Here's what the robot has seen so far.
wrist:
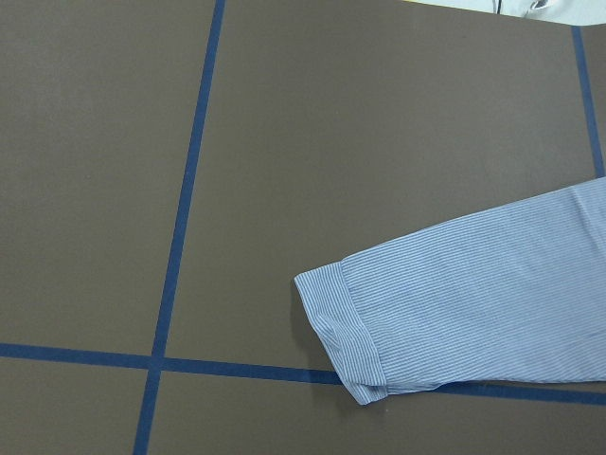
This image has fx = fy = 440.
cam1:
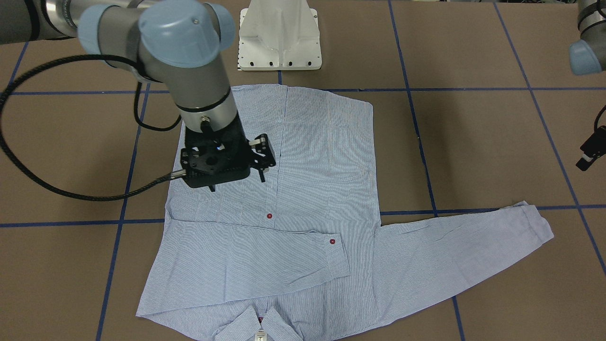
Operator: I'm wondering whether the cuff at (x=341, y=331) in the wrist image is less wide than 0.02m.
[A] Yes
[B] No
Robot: [B] No
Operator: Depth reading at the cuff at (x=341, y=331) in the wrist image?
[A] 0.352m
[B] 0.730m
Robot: [A] 0.352m
